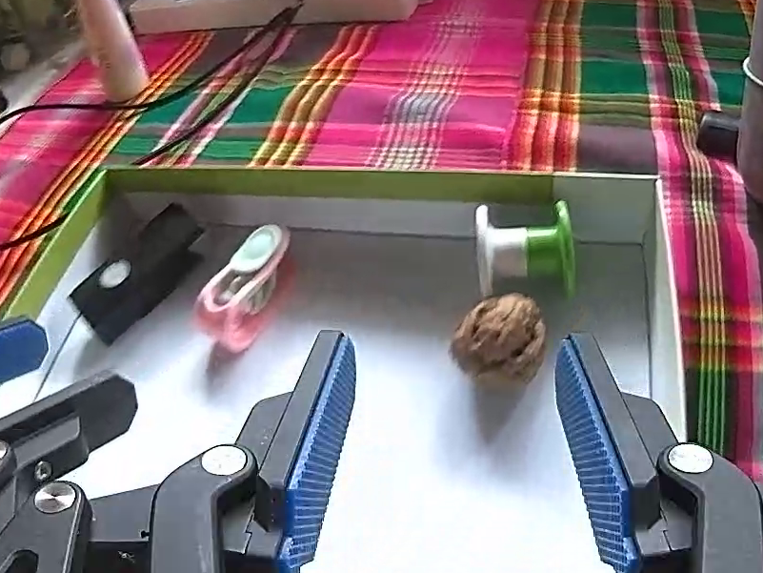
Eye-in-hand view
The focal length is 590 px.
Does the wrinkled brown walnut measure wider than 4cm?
No
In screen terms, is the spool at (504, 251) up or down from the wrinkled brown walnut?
up
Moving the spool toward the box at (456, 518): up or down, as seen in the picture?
down
